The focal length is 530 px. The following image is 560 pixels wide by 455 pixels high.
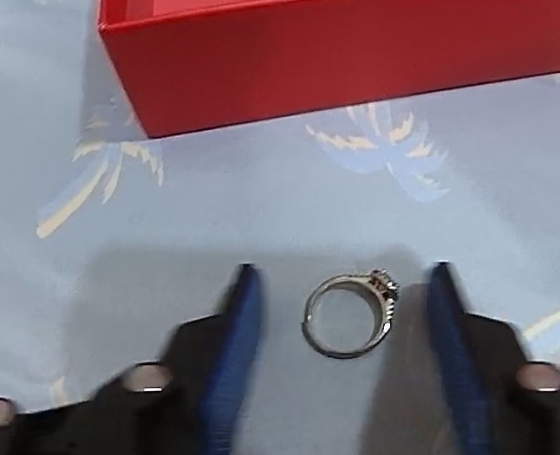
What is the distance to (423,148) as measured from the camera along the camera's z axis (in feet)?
0.503

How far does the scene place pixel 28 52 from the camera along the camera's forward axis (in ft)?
0.624

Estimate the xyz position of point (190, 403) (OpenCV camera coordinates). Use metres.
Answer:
(-0.014, 0.028, 0.081)

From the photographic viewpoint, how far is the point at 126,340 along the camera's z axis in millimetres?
130

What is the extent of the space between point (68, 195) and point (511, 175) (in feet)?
0.436

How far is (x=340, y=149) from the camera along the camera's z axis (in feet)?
0.510

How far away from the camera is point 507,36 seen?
14.3 centimetres

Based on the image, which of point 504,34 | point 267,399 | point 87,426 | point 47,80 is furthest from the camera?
point 47,80

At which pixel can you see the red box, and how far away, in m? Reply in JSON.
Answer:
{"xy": [429, 61], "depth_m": 0.149}

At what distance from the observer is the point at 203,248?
14.3 cm

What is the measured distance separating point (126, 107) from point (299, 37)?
0.226 feet

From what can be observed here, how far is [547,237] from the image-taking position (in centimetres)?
13.5

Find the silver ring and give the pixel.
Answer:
(348,317)

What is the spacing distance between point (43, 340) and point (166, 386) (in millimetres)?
68

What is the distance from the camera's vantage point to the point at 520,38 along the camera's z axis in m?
0.144

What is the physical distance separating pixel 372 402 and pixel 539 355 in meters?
0.043

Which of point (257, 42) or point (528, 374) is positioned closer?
point (528, 374)

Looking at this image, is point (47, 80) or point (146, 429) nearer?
point (146, 429)

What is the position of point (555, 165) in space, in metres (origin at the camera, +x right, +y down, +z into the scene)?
(0.083, -0.017, 0.146)
